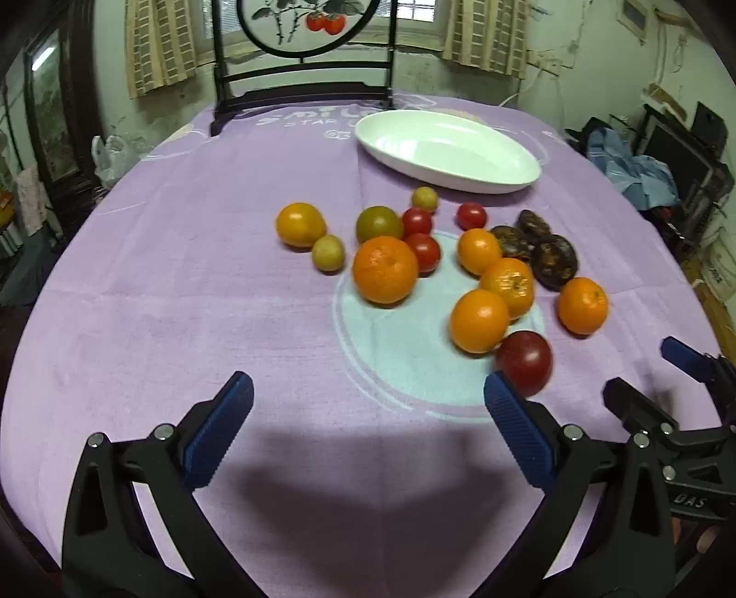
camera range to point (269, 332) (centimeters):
17.5
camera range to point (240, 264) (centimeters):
21.1
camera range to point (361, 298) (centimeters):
19.7
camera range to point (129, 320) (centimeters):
17.0
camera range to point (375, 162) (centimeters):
32.1
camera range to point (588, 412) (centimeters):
13.9
